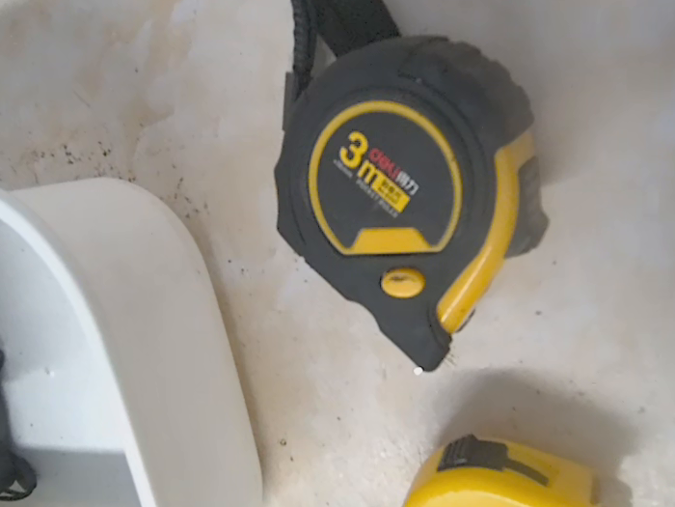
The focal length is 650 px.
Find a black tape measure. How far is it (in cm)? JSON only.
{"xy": [405, 173], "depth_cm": 14.9}
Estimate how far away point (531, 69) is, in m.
0.160
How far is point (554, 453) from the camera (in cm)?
18.7
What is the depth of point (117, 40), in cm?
22.2
